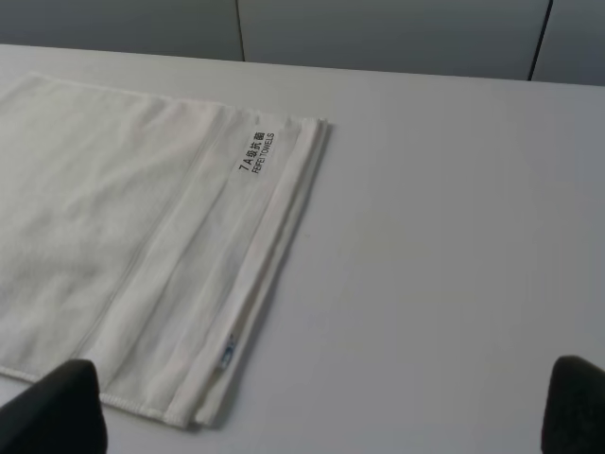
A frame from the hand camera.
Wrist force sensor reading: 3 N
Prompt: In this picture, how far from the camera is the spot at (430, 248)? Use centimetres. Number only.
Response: 47.6

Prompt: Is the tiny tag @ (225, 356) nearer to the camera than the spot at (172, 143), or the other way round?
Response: tiny tag @ (225, 356)

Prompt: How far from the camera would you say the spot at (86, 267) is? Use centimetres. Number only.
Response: 47.3

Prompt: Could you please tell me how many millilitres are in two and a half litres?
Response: 2500 millilitres

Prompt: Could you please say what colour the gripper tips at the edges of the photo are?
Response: The gripper tips are black.

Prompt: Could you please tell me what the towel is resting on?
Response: A flat white surface

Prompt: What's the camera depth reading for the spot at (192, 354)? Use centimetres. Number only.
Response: 41.4

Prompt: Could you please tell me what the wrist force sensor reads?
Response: 3 N

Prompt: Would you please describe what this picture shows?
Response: A folded, light-coloured towel with printed text lies on the left of a plain white surface, with grey panels behind it and dark gripper tips at the lower edges.

